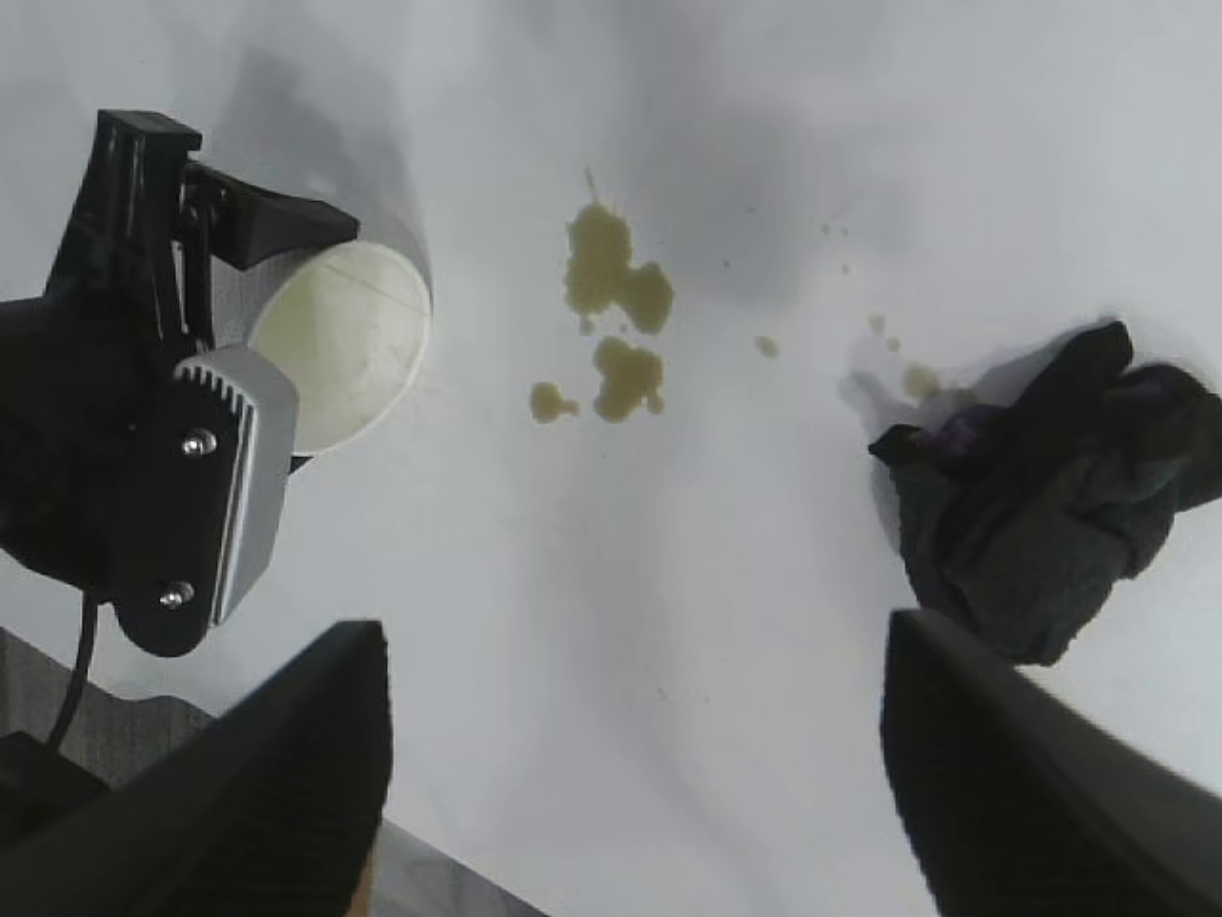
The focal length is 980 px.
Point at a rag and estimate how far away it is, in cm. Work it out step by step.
Position in the image: (1051, 497)
Opposite edges: (918, 598), (1153, 363)
Size in the image = √((1153 − 918)² + (598 − 363)²) = 332 px
Real size ≈ 9.3 cm
Depth = focal length × real size / size in the image = 980 × 9.3 / 332 = 27.5 cm
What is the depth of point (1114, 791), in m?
0.079
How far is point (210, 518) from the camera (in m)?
0.238
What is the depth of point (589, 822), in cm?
39.6
